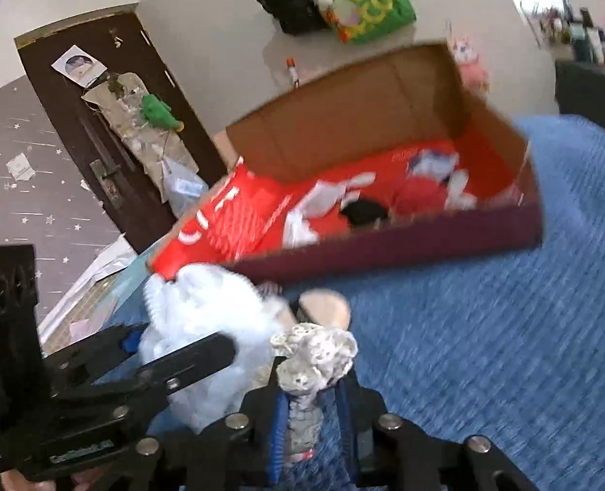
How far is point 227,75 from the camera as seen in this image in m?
1.370

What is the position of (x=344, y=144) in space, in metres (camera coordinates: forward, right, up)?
(0.412, 0.059, 0.149)

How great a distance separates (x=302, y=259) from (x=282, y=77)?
137.8 centimetres

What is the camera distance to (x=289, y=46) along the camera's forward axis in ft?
3.829

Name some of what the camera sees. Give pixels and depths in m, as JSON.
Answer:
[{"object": "dark door", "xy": [117, 158], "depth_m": 1.171}]

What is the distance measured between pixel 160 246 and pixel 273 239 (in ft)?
0.439

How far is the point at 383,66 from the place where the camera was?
0.326m

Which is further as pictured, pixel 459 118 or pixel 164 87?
pixel 164 87

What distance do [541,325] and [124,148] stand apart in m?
1.557

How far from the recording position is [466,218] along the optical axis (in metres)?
0.148

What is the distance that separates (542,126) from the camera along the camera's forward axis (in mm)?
282

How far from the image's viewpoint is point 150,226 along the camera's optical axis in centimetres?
128.4

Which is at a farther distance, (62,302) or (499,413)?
(62,302)

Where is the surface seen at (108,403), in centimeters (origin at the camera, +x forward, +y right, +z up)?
(8.3, -7.6, -5.6)

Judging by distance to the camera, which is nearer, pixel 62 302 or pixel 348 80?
pixel 348 80

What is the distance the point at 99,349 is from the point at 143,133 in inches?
56.77

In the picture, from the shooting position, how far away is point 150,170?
1.269 m

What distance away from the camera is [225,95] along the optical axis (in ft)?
4.774
